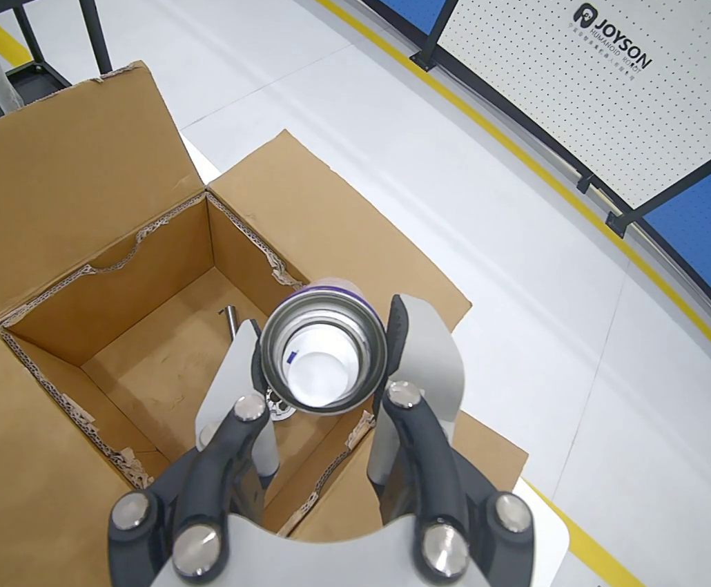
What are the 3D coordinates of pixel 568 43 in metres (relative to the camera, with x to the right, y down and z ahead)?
(1.019, -1.193, 1.619)

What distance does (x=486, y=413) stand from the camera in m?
1.176

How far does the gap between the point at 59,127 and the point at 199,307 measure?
25.7 cm

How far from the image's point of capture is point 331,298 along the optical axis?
0.372 ft

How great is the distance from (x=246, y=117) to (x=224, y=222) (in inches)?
51.41

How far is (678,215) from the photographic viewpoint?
176.5cm

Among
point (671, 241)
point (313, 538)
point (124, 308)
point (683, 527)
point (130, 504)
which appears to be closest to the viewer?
point (130, 504)

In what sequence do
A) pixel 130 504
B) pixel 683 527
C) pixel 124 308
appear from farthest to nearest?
pixel 683 527
pixel 124 308
pixel 130 504

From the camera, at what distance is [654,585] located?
1.109 meters

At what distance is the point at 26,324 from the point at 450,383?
14.29 inches

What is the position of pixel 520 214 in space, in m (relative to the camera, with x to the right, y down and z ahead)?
(0.811, -0.372, 1.705)

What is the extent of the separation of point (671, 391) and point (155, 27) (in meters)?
2.992

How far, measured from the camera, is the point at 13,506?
0.193 metres

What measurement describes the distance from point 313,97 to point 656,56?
1549mm

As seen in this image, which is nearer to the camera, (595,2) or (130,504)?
(130,504)

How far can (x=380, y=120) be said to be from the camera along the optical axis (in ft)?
5.536

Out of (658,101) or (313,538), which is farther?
(658,101)

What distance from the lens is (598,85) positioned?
1.654 meters

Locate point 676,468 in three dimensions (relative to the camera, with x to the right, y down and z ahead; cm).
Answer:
(135.5, 73.8, 135.5)

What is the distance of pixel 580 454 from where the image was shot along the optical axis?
1234 mm

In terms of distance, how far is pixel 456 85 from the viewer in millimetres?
2050

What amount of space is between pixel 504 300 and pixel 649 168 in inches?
45.98
